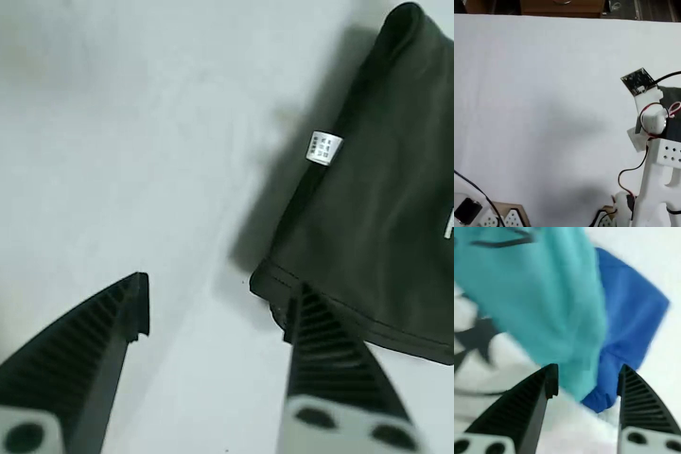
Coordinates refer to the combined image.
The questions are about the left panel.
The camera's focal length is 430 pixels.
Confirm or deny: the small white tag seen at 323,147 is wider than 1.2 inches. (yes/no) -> No
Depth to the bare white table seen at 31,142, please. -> Around 8.6 inches
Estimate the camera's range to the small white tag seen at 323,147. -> Around 8.3 inches
